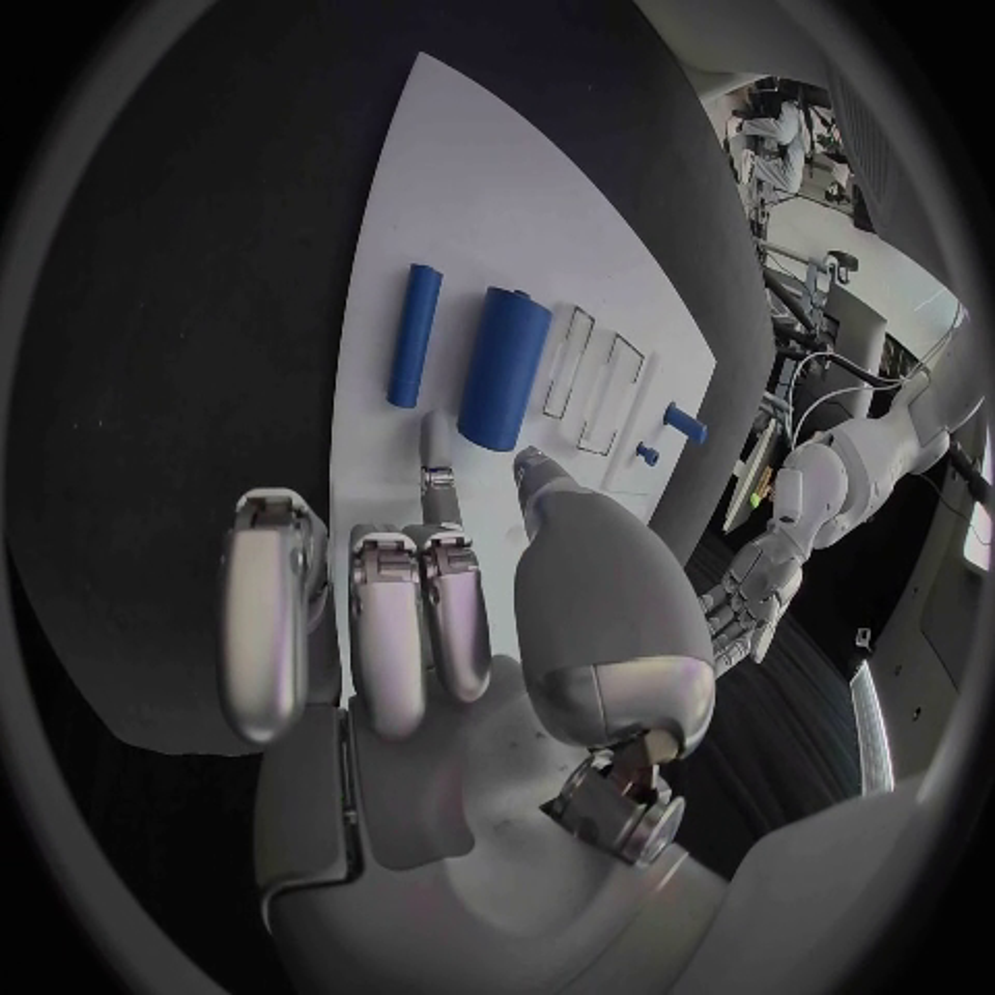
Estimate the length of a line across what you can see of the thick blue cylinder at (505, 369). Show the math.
Real span: about 2.8 cm
Endpoints: (472, 362), (533, 376)
Span in pixels = sqrt((533 - 472)^2 + (376 - 362)^2) = 63 px
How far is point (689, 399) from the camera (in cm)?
26.8
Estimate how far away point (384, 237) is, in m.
0.094
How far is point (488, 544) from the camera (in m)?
0.191
